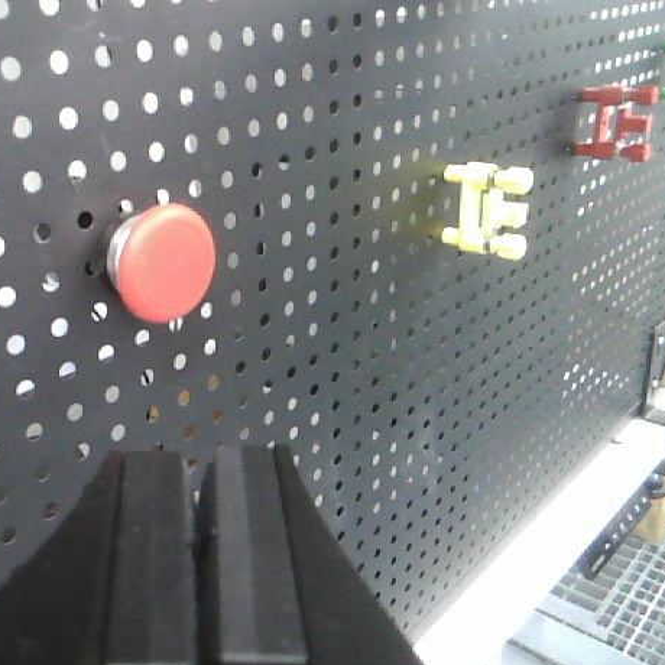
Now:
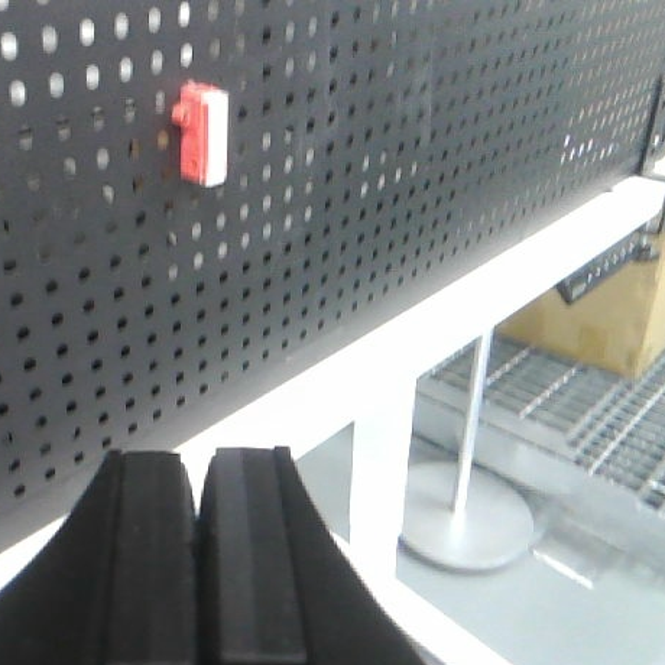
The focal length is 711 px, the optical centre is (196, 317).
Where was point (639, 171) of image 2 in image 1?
[642, 412]
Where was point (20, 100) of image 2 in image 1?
hidden
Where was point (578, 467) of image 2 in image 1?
[610, 647]
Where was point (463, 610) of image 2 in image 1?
out of view
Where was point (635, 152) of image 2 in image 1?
[636, 393]
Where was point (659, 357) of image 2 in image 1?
out of view
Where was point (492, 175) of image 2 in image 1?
[499, 478]
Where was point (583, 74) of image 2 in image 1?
[577, 359]
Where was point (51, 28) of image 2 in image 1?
hidden
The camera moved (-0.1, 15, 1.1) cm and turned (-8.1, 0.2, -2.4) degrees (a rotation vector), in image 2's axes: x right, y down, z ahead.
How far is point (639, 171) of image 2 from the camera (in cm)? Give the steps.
Same point in image 1: (642, 412)
Lens distortion: small
Without the rotation = (642, 412) rotated by (8.1, -0.2, 2.4) degrees = (632, 329)
Parallax in y = 329 - 171 = 158 px
Pixels from centre = 329 - 317 = 12 px
Depth = (focal length · move down - pixels from centre · move ahead) / parallax = (711 · 15 - 12 · 1.1) / 158 = (10665 - 13.2) / 158 = 10651.8 / 158 = 67.4 cm
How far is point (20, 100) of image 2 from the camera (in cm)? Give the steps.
Same point in image 1: hidden, so can't triangulate
Depth by eye ≈ 25.8 cm
